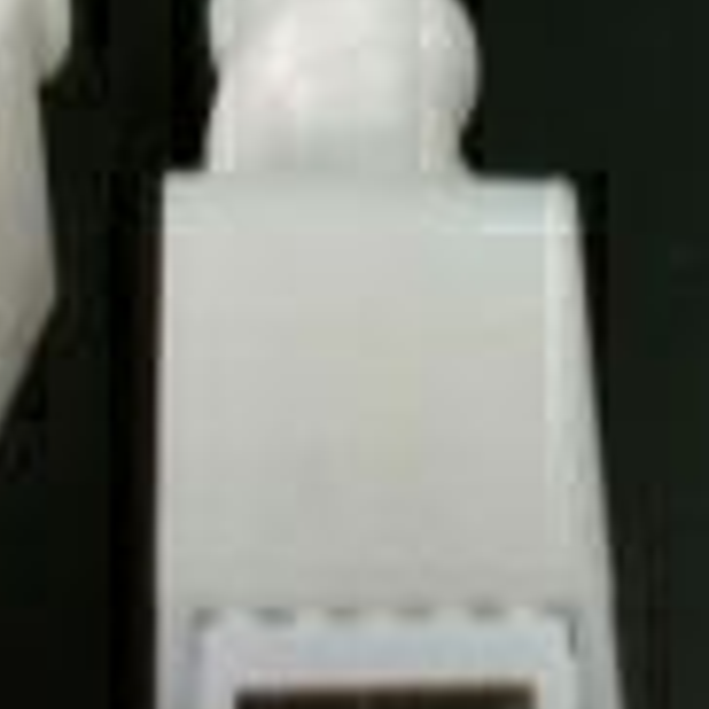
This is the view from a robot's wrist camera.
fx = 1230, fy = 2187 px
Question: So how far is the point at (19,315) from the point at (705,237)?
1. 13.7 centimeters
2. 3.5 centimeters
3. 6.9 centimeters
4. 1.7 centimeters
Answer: 3

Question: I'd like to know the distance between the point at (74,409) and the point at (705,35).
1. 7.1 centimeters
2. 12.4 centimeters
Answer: 1

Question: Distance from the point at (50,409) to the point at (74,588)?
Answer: 1.0 centimeters

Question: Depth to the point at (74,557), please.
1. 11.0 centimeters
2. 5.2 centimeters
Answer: 1

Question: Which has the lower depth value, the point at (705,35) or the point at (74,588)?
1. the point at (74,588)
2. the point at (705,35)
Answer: 1

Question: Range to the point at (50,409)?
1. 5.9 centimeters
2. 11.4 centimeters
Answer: 2

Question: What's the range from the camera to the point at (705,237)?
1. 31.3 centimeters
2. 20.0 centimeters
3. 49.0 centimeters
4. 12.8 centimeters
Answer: 4

